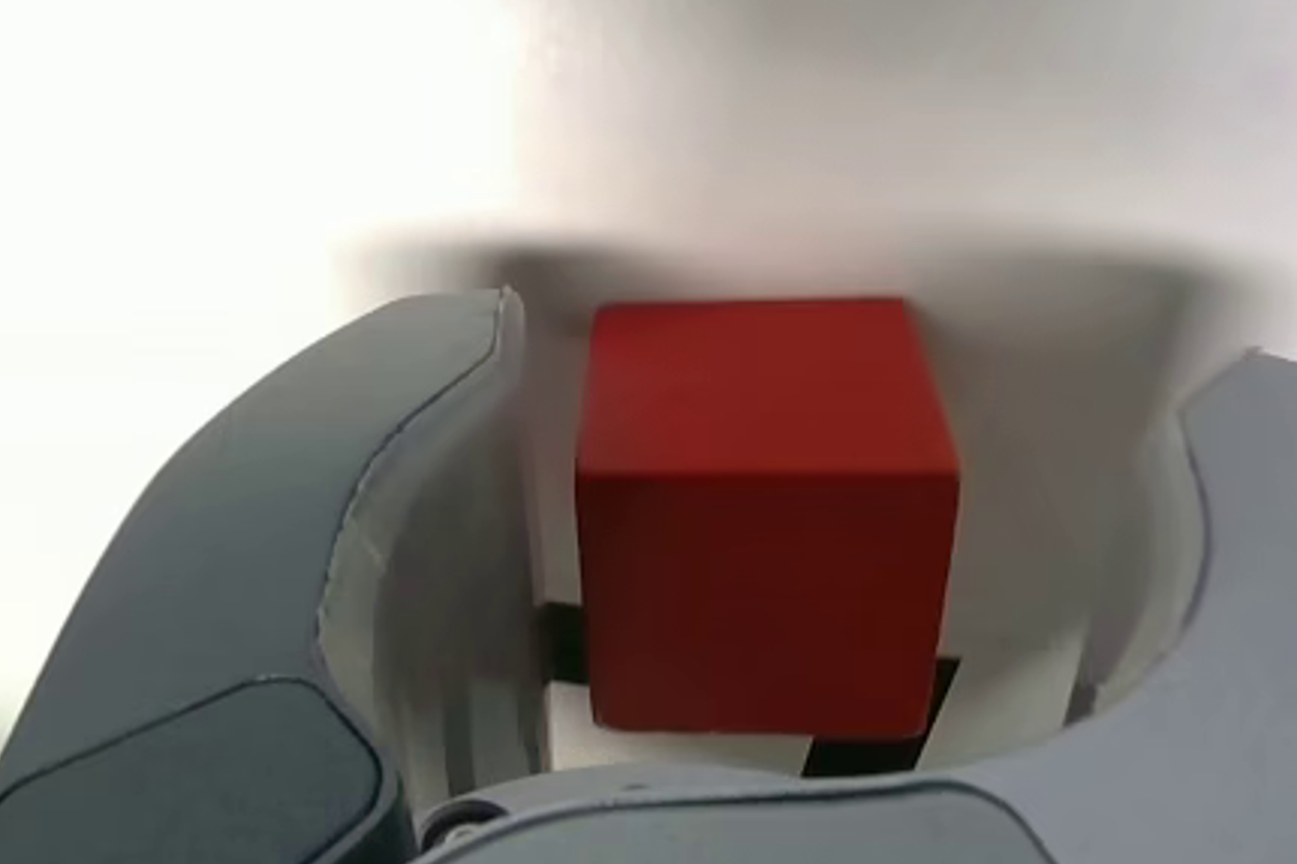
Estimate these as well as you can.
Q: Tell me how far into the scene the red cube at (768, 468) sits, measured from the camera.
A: 12.0 cm
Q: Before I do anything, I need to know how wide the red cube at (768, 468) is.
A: 3.8 cm
